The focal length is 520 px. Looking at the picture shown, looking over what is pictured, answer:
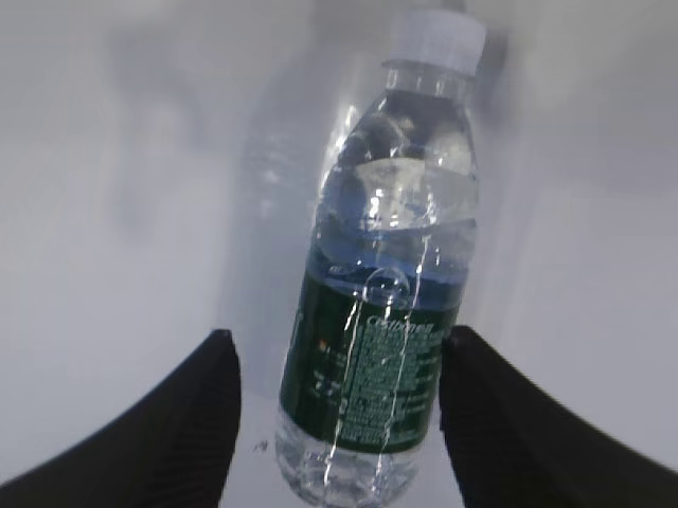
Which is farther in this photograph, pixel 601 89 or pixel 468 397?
pixel 601 89

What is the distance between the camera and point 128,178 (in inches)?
9.07

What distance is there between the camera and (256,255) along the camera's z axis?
234 millimetres

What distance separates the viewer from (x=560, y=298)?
226 mm

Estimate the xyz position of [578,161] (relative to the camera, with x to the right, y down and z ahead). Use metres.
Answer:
(0.096, -0.030, 0.212)

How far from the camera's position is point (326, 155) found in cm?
22.0

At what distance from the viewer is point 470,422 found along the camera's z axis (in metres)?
0.097

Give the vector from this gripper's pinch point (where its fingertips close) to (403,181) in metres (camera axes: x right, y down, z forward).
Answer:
(0.021, -0.043, 0.047)

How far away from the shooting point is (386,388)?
0.178 m

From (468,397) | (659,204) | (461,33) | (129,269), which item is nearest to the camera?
(468,397)

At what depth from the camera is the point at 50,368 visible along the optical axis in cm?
25.7

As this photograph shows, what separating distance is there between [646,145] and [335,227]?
13.1cm

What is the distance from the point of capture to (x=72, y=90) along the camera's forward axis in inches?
8.78

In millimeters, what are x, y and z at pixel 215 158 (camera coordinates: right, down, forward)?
(-54, -33, 225)

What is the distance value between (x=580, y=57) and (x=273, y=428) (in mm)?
211

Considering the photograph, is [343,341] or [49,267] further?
[49,267]

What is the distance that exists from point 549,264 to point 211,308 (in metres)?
0.152

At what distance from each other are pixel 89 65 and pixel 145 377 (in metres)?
0.145

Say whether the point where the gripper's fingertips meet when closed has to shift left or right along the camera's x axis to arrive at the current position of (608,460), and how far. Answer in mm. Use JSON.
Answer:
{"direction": "right", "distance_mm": 36}

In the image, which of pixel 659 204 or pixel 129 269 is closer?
pixel 659 204

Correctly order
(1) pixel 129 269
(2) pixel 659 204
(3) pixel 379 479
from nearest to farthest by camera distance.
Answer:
(3) pixel 379 479 → (2) pixel 659 204 → (1) pixel 129 269

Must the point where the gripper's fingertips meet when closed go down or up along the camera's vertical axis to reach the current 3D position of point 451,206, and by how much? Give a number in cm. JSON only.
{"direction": "up", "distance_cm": 3.5}

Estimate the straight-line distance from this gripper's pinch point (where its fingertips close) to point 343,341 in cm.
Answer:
5.6

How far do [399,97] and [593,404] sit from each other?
0.167 meters

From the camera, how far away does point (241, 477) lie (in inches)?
10.29

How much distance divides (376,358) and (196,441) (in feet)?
0.311

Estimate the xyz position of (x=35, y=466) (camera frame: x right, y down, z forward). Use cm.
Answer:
(-15.8, 12.0, 27.1)
